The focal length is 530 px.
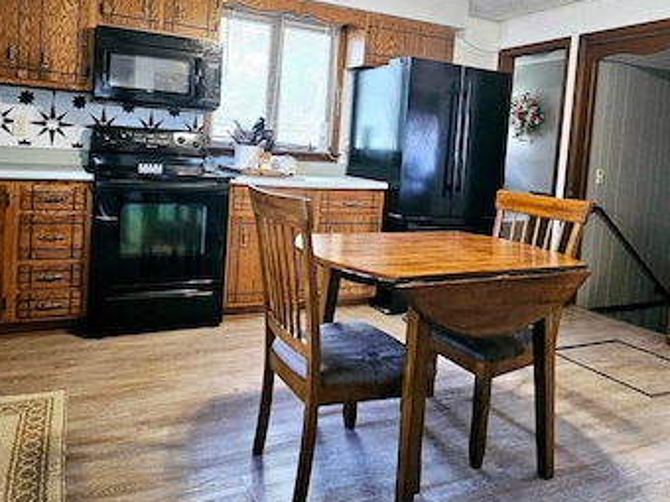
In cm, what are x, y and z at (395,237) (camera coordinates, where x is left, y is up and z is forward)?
(-25, 8, 238)

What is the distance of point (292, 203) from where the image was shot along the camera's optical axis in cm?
162

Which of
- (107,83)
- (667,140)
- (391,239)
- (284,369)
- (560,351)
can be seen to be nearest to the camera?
(284,369)

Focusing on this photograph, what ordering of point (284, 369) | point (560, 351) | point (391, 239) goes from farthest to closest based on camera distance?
point (560, 351), point (391, 239), point (284, 369)

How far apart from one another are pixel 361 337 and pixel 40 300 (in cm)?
195

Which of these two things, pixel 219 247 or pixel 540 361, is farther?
pixel 219 247

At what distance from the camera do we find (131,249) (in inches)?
119

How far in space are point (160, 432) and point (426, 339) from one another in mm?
1153

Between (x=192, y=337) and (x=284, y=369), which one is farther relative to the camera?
(x=192, y=337)

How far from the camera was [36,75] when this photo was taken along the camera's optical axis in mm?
2879

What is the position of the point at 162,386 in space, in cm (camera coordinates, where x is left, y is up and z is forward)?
(82, -61, 256)

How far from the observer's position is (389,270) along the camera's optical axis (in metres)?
1.75

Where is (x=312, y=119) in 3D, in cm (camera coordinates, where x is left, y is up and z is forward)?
(20, 110, 421)

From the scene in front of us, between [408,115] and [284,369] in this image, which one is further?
[408,115]

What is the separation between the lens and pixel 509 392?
114 inches

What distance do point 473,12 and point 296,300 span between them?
3.92 meters

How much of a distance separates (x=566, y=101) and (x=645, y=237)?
1605 mm

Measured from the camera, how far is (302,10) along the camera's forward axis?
12.1ft

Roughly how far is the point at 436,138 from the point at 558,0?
1.65 m

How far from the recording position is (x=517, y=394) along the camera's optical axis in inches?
113

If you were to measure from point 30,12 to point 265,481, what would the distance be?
2.78m

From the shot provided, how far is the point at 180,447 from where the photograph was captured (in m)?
2.12

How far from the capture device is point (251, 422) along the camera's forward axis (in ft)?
7.69
